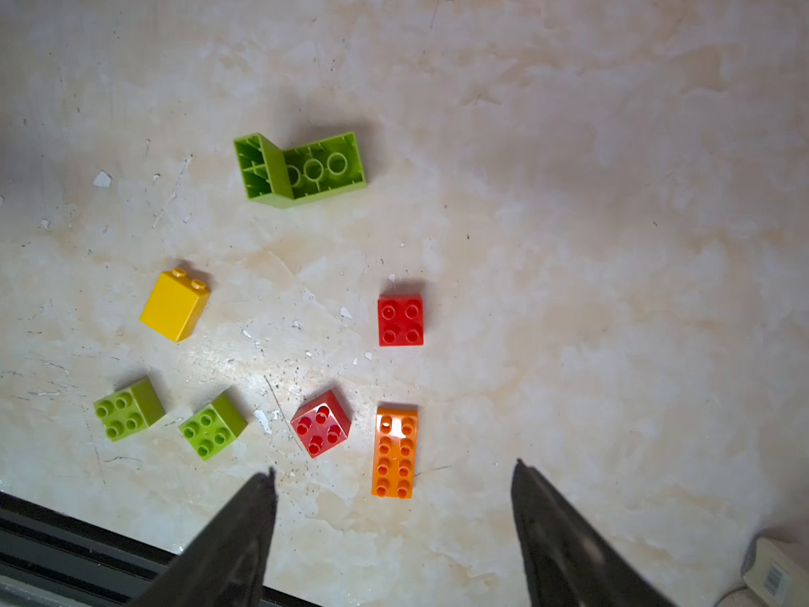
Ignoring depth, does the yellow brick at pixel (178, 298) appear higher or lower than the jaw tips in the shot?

higher

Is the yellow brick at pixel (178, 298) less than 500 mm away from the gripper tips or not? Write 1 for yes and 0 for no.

1

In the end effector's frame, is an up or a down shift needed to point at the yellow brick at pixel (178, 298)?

down

